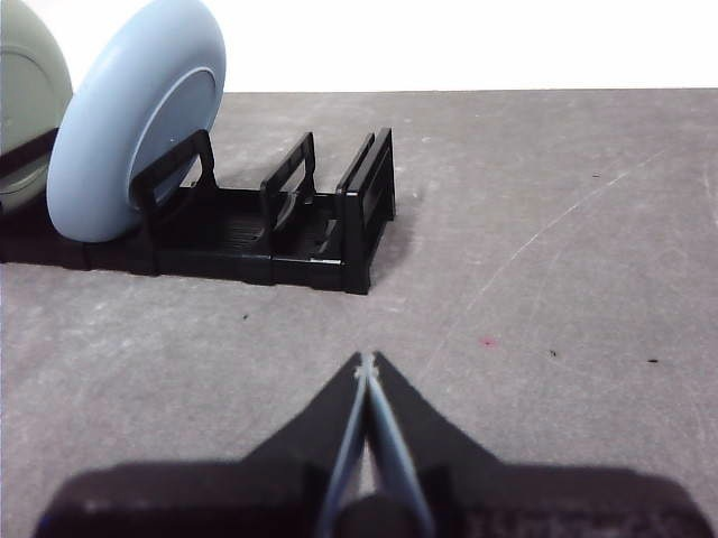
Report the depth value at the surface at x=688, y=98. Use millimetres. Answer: 636 millimetres.
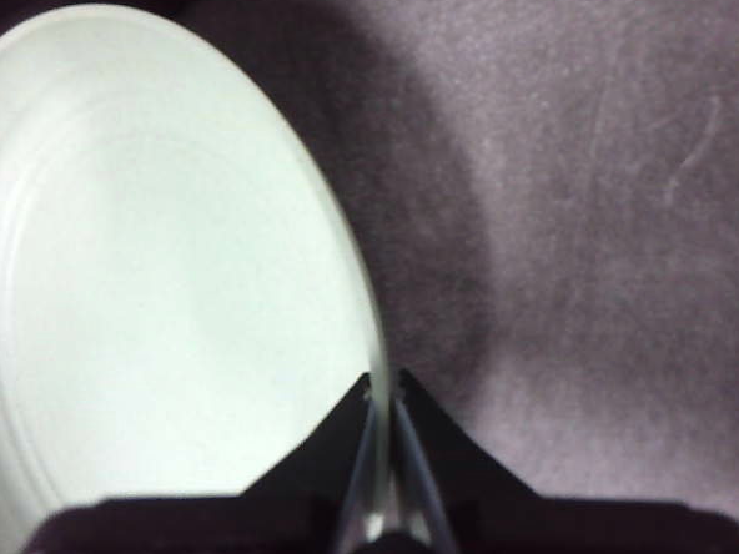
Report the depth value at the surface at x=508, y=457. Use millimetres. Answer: 148 millimetres.
